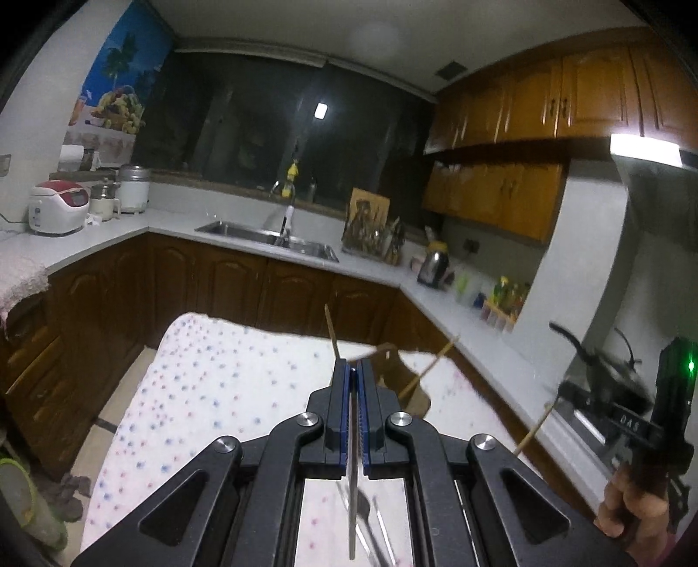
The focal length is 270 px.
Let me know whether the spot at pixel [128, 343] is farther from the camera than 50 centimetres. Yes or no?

Yes

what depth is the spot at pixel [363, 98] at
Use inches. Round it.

The depth is 67 inches.

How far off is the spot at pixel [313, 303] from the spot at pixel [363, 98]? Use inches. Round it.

About 64 inches, straight-line.

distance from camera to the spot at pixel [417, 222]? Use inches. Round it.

Around 86 inches.

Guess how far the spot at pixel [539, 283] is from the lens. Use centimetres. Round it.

105 centimetres, roughly.

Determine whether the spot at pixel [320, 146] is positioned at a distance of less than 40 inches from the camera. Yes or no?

No

